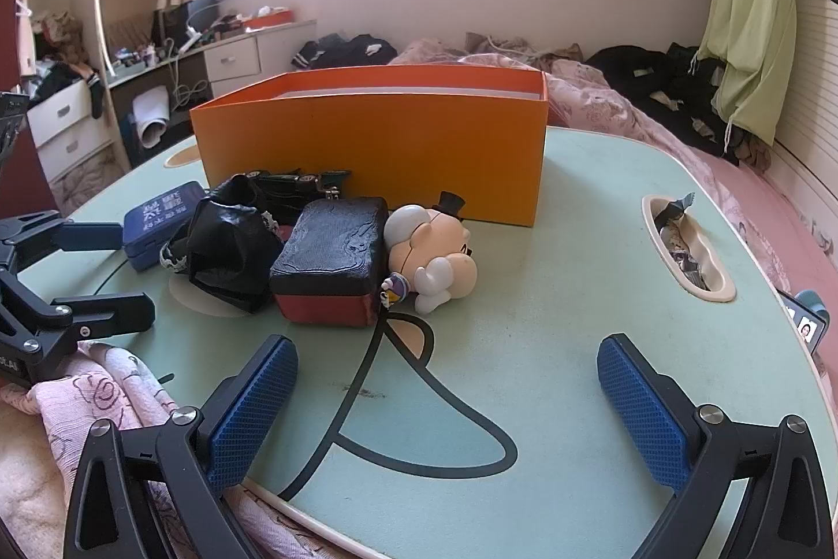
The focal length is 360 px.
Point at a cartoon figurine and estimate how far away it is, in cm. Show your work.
Location: (433, 264)
Opposite edges: (414, 204), (433, 310)
Span in pixels = √((433 − 414)² + (310 − 204)²) = 108 px
Physical span ≈ 3.9 cm
Distance from the camera = focal length × physical span / span in pixels = 360 × 3.9 / 108 = 13.0 cm
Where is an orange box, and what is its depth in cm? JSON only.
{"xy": [413, 131], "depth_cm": 16.4}
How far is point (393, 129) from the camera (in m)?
0.166
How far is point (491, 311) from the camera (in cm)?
13.7
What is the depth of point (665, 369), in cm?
10.7
